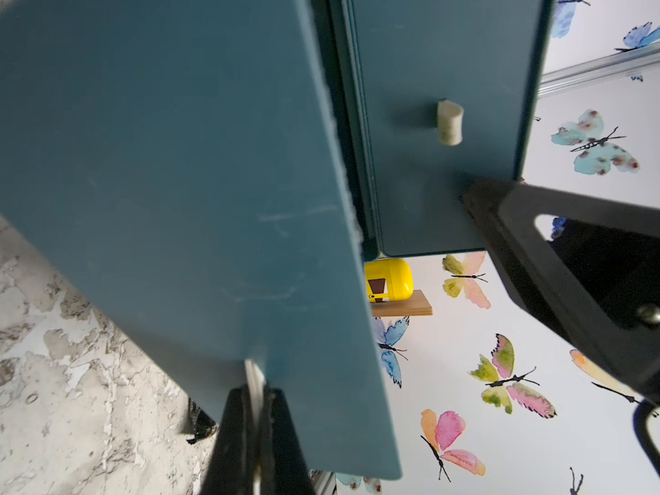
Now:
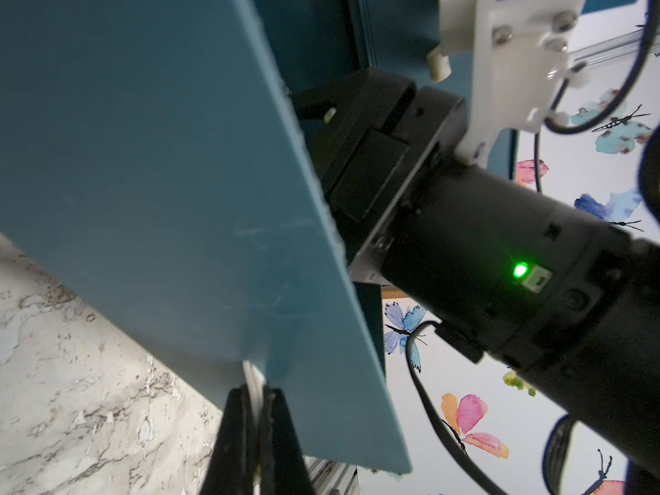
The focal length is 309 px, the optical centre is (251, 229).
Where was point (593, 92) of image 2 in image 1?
[572, 112]
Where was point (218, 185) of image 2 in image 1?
moved
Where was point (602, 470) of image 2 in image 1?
[573, 489]
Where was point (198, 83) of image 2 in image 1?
moved
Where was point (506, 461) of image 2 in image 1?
[482, 478]
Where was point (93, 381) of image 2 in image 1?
[36, 473]
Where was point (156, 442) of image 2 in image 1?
out of view
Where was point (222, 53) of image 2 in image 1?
moved
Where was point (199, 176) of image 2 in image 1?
moved
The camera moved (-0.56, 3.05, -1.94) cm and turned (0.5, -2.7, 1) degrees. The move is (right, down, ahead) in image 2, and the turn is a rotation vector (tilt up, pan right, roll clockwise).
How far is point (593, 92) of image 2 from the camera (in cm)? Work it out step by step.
Same point in image 1: (572, 112)
Lens distortion: small, but non-square pixels can throw off triangulation
Depth by eye ≈ 69.8 cm
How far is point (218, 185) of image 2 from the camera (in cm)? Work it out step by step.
Same point in image 1: it moved, so can't triangulate
Depth by eye ≈ 5.2 cm
